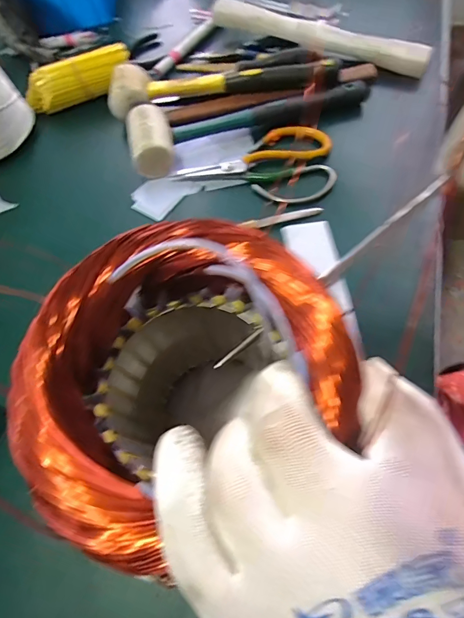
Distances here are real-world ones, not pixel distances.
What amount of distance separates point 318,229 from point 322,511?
143 mm

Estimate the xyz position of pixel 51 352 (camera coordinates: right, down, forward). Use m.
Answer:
(-0.070, 0.017, 0.146)

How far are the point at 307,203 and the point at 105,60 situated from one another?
0.346 meters

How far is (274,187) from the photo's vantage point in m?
0.412

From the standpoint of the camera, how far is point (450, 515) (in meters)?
0.100

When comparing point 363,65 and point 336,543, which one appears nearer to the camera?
point 336,543

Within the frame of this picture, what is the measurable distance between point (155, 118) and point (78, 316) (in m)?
0.352

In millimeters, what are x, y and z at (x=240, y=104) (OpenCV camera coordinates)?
(10, -256, 468)

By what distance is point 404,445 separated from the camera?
115mm

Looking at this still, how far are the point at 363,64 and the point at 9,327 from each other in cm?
51.9

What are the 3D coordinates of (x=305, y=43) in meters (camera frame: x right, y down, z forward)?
(0.099, -0.356, 0.501)

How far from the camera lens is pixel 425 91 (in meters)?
0.470

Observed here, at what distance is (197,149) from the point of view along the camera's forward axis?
1.505ft

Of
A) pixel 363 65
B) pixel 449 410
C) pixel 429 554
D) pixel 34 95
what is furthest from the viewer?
pixel 34 95

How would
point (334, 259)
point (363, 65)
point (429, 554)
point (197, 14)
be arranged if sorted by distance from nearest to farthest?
point (429, 554)
point (334, 259)
point (363, 65)
point (197, 14)

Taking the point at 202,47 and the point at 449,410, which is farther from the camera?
the point at 202,47

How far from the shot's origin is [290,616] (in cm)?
10.3

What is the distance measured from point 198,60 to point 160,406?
493 mm

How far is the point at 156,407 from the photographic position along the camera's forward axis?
10.45 inches

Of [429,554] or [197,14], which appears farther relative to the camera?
[197,14]

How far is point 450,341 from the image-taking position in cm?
107.1

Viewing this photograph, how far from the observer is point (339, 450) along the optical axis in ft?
0.375

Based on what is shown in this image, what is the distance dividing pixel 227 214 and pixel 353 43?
0.929ft
